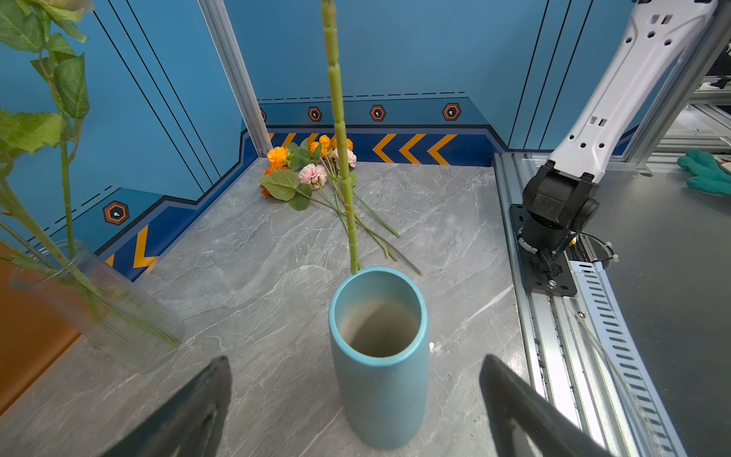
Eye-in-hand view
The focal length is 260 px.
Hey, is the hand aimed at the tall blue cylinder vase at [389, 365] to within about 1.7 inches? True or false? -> False
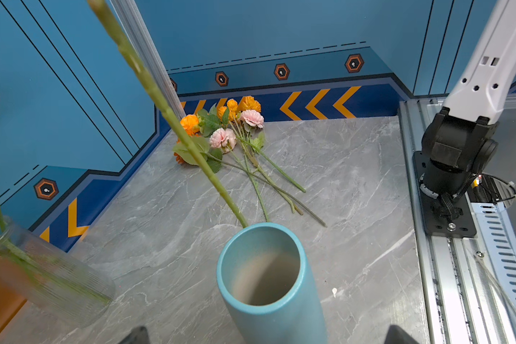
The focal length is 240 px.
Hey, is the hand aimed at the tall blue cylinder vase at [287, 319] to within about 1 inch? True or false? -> False
